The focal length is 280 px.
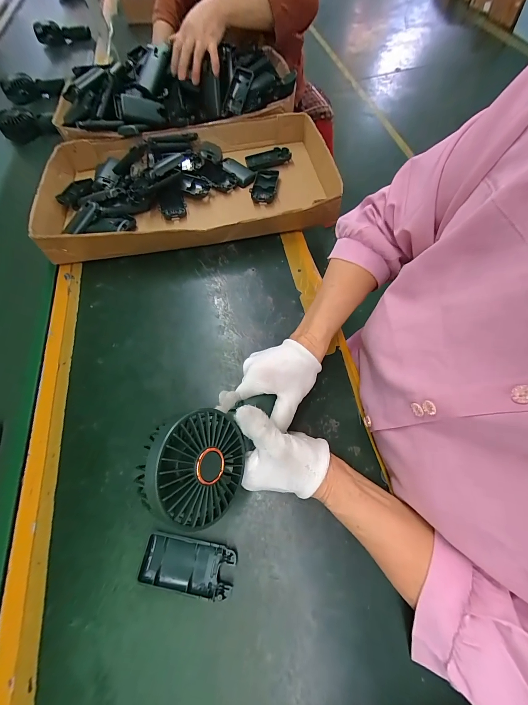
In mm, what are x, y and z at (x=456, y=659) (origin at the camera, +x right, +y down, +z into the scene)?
(144, 229, 206)

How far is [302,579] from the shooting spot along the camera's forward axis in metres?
0.278

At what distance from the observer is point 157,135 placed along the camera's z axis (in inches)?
22.33

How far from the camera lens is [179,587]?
271mm

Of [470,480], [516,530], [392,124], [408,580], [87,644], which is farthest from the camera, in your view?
[392,124]

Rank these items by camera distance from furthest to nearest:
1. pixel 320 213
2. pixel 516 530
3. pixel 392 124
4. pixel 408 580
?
pixel 392 124 → pixel 320 213 → pixel 408 580 → pixel 516 530

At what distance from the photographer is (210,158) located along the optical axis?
0.549 metres

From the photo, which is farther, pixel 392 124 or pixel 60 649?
pixel 392 124

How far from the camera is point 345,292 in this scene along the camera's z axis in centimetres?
34.0

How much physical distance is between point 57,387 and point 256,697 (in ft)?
1.314

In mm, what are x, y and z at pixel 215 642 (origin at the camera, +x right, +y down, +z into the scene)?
(-45, 271, 257)

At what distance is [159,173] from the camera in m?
0.514

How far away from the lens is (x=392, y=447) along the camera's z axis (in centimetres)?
27.8

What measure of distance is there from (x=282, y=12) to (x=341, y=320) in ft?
2.439

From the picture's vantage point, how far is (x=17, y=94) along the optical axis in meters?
0.788

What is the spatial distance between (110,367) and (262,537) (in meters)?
0.295

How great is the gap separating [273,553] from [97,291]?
0.453 meters

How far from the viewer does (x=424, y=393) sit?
235 millimetres

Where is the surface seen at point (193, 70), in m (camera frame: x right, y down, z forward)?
(-0.142, -0.567, 0.556)

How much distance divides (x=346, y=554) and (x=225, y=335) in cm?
30.3

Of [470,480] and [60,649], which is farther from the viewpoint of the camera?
[60,649]

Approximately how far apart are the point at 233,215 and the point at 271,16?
17.67 inches

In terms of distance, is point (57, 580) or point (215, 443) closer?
point (215, 443)
